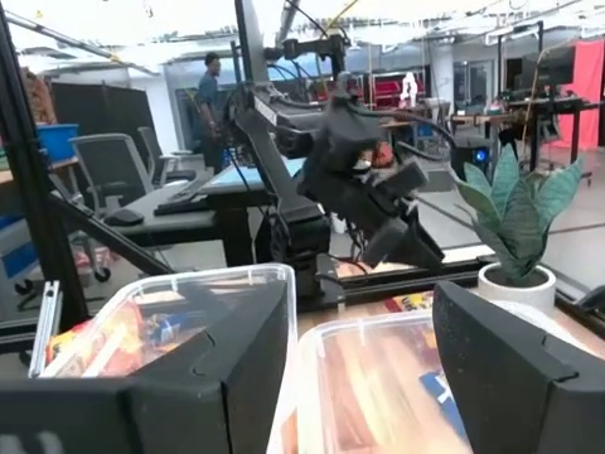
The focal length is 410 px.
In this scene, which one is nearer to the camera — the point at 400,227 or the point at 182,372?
the point at 182,372

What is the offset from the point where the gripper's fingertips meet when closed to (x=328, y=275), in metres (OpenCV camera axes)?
(0.029, 0.065, 0.581)

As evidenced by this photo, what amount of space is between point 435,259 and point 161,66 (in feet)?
15.491

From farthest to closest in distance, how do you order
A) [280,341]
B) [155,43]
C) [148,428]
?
1. [155,43]
2. [280,341]
3. [148,428]

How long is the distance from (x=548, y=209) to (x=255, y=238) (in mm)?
723

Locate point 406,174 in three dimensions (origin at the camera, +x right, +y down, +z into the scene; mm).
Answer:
(129, -65, 490)

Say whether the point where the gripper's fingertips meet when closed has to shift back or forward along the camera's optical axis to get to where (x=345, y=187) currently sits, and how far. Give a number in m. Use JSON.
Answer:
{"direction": "forward", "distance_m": 0.389}

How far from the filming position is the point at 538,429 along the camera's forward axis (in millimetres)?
58

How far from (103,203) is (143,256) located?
6.945 ft

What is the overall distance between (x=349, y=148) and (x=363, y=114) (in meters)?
0.054

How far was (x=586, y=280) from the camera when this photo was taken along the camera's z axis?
2.251m

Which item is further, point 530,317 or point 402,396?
point 402,396

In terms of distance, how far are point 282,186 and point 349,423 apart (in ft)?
1.228

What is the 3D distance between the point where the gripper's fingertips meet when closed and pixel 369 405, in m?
0.363

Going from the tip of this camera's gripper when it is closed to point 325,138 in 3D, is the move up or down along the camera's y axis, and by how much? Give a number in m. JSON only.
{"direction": "up", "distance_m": 0.123}

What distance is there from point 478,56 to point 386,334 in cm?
532.3

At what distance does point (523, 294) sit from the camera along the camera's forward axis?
0.491 metres

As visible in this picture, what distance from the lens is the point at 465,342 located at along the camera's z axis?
81mm

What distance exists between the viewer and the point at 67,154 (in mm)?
2597

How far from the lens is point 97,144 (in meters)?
2.416

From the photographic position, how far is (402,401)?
0.425 meters

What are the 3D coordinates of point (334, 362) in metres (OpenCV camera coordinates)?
(0.027, 0.113, 0.333)

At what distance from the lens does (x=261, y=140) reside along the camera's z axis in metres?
0.675

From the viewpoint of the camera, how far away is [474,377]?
7.8 centimetres

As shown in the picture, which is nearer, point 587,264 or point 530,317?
point 530,317

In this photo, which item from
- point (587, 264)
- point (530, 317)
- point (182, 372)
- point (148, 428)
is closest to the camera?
point (148, 428)

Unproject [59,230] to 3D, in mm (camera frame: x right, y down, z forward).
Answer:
(-366, 5, 623)
